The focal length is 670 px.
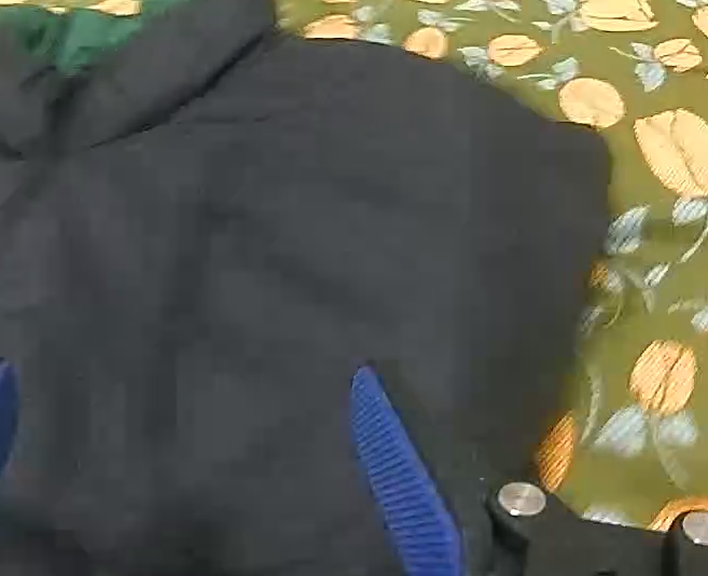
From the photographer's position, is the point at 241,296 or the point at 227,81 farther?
the point at 227,81

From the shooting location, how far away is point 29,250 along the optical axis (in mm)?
256

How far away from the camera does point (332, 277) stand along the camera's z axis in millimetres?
237

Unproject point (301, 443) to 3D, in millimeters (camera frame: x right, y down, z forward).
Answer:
(-15, 50, 209)

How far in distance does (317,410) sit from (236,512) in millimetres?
42

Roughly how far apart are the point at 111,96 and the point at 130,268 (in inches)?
4.64

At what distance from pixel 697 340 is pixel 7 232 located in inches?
11.91

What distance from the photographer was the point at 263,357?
223 millimetres

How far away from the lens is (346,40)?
322 millimetres

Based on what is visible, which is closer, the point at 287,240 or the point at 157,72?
the point at 287,240

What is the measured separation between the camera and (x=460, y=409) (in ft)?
0.71

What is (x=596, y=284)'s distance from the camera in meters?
0.28

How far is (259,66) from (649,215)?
20.4 centimetres

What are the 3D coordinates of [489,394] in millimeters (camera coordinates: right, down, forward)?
(47, 37, 223)

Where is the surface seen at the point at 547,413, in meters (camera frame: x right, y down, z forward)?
(0.073, 0.047, 0.236)

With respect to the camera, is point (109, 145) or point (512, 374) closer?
point (512, 374)

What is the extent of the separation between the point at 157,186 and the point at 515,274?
0.15 m

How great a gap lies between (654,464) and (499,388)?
0.07m

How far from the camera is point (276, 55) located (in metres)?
0.32

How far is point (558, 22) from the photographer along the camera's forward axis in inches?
14.28

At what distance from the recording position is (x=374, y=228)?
0.24 m
